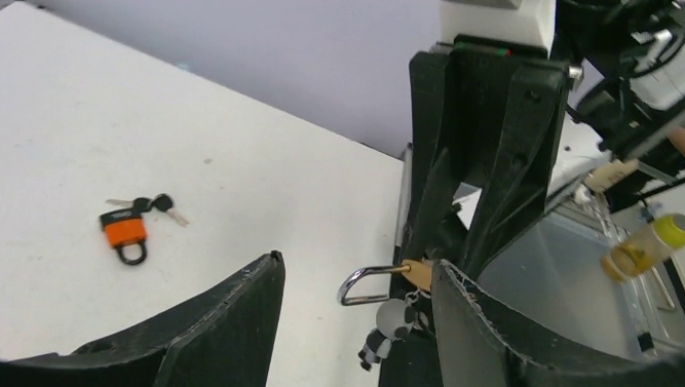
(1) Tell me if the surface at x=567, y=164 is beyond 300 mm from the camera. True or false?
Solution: true
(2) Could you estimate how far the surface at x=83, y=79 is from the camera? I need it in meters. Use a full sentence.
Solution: Looking through the camera, the surface at x=83, y=79 is about 0.706 m away.
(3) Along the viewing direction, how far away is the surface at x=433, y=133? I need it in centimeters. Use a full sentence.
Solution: Looking through the camera, the surface at x=433, y=133 is about 24.2 cm away.
